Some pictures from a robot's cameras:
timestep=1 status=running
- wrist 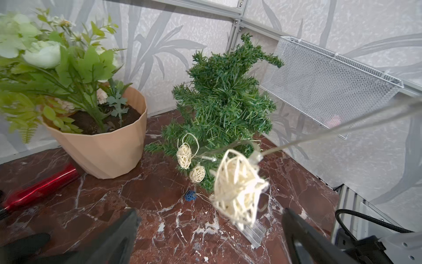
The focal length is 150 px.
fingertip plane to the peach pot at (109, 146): 20.3 centimetres
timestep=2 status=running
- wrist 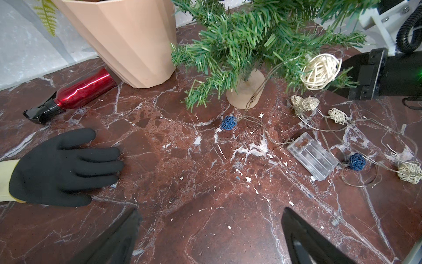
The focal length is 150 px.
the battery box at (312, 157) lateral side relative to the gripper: right
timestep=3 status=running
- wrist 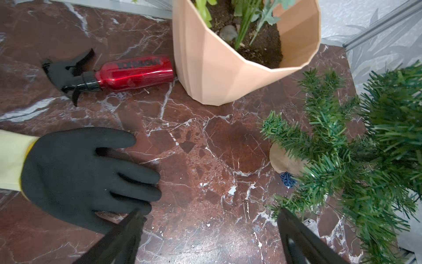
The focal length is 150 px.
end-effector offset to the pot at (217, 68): right: 0.8 centimetres, up: 7.1 centimetres, forward: 12.5 centimetres
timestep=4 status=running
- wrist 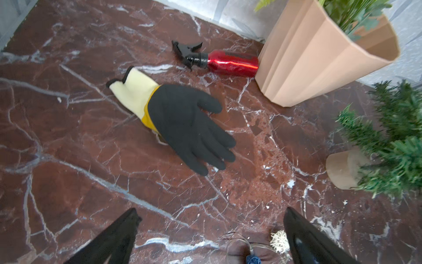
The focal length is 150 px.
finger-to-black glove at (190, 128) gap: 17.2 centimetres
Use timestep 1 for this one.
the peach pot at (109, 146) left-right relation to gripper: left
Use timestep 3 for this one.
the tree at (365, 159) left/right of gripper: right
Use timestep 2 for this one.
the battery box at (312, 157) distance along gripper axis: 16.8 centimetres
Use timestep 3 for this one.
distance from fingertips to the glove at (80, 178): 21.5 centimetres
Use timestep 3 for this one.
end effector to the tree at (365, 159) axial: 10.6 centimetres
